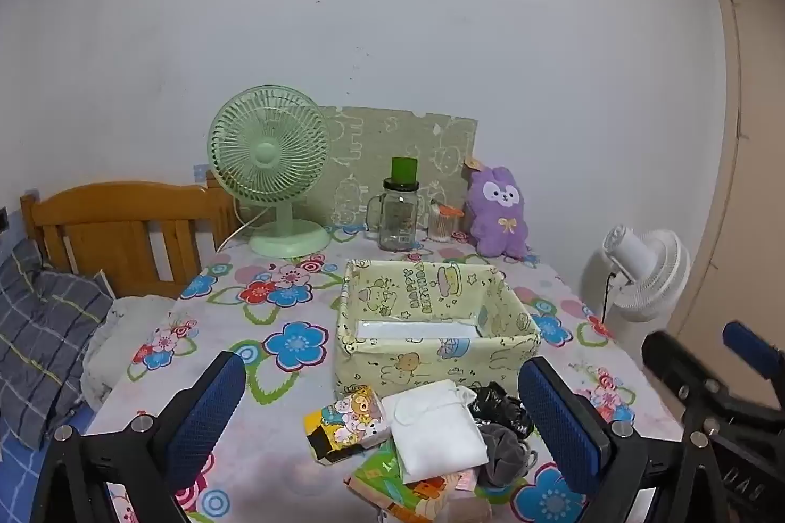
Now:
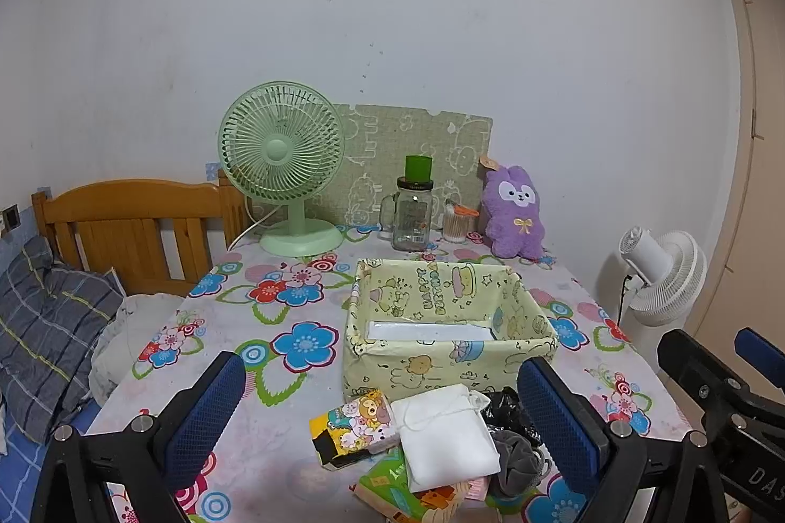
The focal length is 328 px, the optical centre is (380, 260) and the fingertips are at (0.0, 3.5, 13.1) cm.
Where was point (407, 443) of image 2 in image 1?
[398, 437]
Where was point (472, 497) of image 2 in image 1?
[462, 487]
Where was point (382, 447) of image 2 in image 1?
[374, 441]
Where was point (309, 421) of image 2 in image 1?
[303, 418]
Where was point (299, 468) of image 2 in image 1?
[294, 463]
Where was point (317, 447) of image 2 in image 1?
[312, 443]
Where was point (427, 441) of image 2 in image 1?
[417, 435]
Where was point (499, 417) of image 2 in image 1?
[486, 411]
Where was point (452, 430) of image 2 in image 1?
[441, 424]
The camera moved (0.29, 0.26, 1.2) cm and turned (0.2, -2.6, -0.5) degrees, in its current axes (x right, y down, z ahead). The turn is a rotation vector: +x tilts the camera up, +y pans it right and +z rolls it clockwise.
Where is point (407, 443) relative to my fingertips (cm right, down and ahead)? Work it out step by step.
In image 1: (398, 437)
Lens distortion: too large to triangulate
Depth by eye ≈ 21.9 cm
Right of the camera ≈ 2.0 cm
Down from the camera ≈ 13.7 cm
Offset = (right, down, depth) - fingertips = (2.0, 13.7, 21.9) - (0.0, 3.5, 13.1) = (2.0, 10.2, 8.8) cm
Between the fingers? no
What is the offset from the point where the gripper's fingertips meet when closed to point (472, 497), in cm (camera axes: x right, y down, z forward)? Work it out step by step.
In image 1: (462, 487)
Lens distortion: too large to triangulate
Depth by eye ≈ 21.3 cm
Right of the camera ≈ 7.6 cm
Down from the camera ≈ 19.7 cm
Offset = (right, down, depth) - fingertips = (7.6, 19.7, 21.3) - (0.0, 3.5, 13.1) = (7.6, 16.2, 8.2) cm
Between the fingers? no
